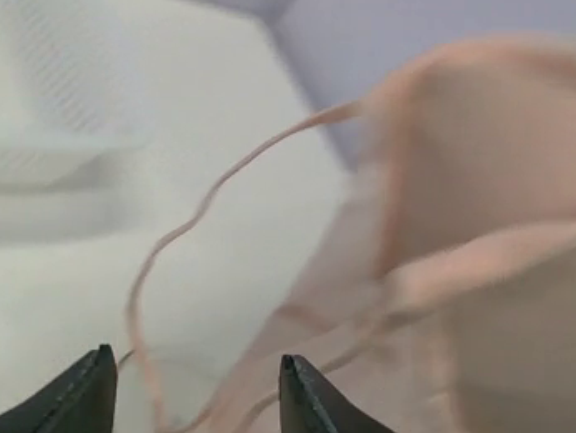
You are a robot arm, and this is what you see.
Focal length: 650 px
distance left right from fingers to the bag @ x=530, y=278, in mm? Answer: Right 78 mm
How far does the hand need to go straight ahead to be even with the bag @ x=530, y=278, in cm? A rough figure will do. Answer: Roughly 2 cm
